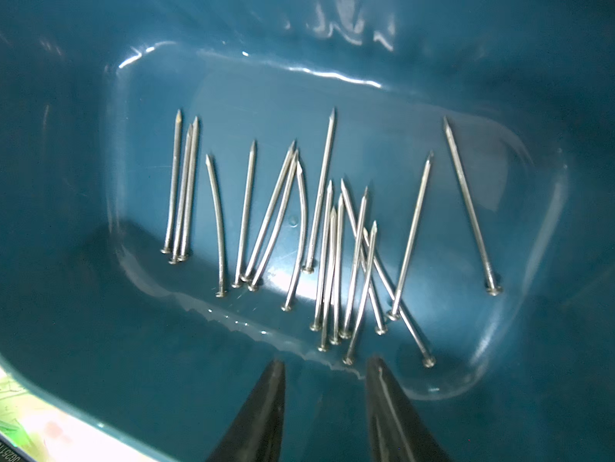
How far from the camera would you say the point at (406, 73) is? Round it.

9 cm

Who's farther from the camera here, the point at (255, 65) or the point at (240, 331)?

the point at (240, 331)

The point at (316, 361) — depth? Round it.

15 cm

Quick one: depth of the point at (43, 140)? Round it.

12 cm

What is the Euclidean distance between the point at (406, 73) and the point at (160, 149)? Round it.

13 cm

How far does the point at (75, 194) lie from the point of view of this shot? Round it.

14 cm

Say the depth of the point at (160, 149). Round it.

14 cm

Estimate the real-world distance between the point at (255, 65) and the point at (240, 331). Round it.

13 cm

